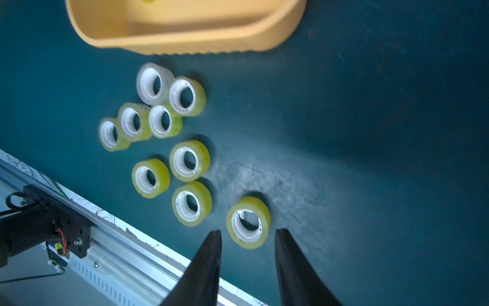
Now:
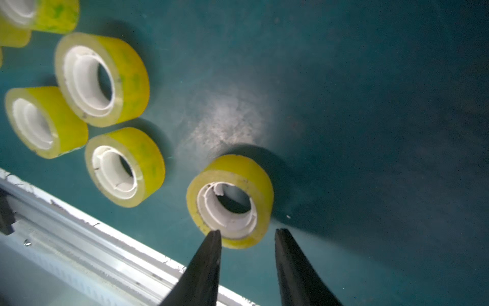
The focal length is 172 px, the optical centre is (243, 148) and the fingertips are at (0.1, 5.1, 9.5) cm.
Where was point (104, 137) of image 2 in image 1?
[186, 187]
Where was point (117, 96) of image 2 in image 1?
[199, 167]
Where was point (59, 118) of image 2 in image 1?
[162, 176]
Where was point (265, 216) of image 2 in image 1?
[266, 228]
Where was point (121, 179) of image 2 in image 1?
[187, 210]
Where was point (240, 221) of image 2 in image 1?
[252, 233]
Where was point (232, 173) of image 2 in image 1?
[250, 204]
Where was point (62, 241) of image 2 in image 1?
[123, 262]
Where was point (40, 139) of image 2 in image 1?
[145, 187]
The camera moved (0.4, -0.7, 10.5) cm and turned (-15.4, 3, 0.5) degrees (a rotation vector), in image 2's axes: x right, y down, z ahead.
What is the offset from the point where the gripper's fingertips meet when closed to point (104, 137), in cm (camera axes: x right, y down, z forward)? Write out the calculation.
In image 1: (186, 187)
Lens distortion: small
Without the rotation = (186, 187) rotated by (15.4, -3, -0.5) degrees = (177, 141)
Parallax in x = 177 - 104 = 73 px
Pixels from centre = 177 - 243 = -66 px
Depth = (focal length * move right - pixels from centre * move ahead) / parallax = (172 * 0.4 - (-66) * 10.5) / 73 = (68.8 - (-693)) / 73 = 761.8 / 73 = 10.4 cm
Right of the camera = (x - centre x) * depth / focal length = (104 - 243) * 10.4 / 172 = -8.4 cm
Down from the camera = (y - centre y) * depth / focal length = (137 - 148) * 10.4 / 172 = -0.7 cm
Offset = (right, down, depth) - fingertips = (-8.4, -0.7, 10.4) - (0.1, 5.1, 9.5) = (-8.5, -5.8, 0.9) cm
Between the fingers? no
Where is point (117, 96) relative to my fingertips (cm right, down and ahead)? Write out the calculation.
In image 1: (199, 167)
Lens distortion: small
Without the rotation = (199, 167) rotated by (15.4, -3, -0.5) degrees = (189, 121)
Parallax in x = 189 - 117 = 72 px
Pixels from centre = 189 - 243 = -54 px
Depth = (focal length * move right - pixels from centre * move ahead) / parallax = (172 * 0.4 - (-54) * 10.5) / 72 = (68.8 - (-567)) / 72 = 635.8 / 72 = 8.8 cm
Right of the camera ~ -6.5 cm
Down from the camera ~ -2.5 cm
Offset = (right, down, depth) - fingertips = (-6.5, -2.5, 8.8) - (0.1, 5.1, 9.5) = (-6.6, -7.6, -0.7) cm
Between the fingers? no
